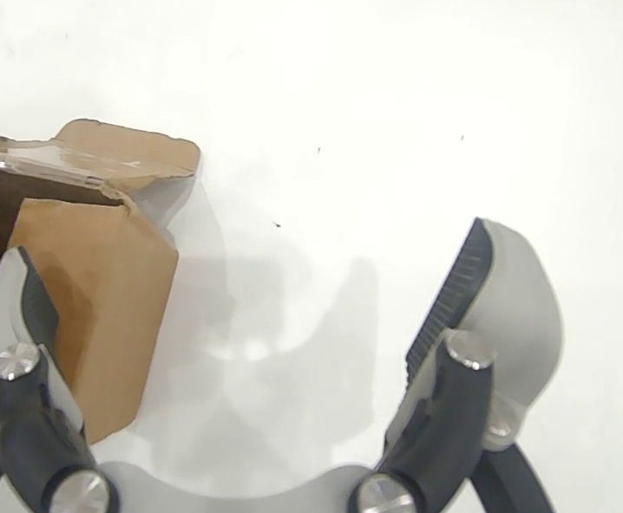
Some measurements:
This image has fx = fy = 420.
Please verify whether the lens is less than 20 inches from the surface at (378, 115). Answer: Yes.
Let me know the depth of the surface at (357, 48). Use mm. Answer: About 245 millimeters.
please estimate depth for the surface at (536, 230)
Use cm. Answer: About 23.5 centimeters.
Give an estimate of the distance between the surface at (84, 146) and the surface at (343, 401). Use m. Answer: About 0.179 meters.
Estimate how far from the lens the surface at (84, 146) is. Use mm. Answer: About 195 millimeters.
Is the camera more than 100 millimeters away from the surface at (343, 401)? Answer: Yes.
